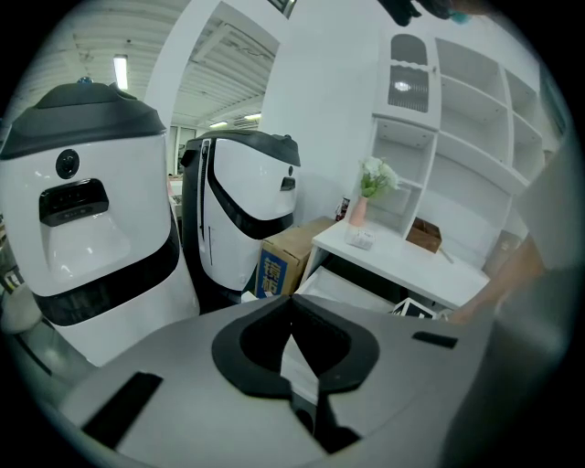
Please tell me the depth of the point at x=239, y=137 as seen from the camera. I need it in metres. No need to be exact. about 0.49 metres
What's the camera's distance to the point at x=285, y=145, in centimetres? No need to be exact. about 60 centimetres
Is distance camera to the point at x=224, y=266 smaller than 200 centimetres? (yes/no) yes
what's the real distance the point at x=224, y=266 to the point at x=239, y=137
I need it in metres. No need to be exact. about 0.62 metres
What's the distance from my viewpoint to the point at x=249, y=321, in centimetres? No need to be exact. about 7 centimetres
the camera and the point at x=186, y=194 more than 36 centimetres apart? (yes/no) yes
